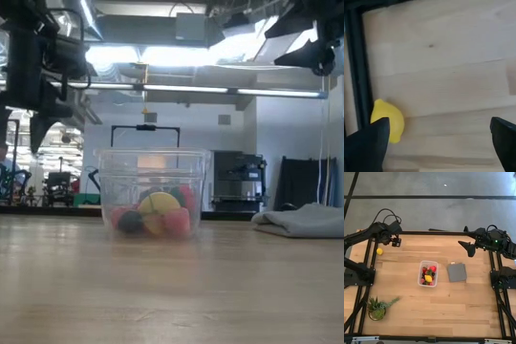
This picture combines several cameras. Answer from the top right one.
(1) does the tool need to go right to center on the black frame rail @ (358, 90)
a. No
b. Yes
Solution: a
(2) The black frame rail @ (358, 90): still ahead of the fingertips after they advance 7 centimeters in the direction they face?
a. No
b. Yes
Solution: b
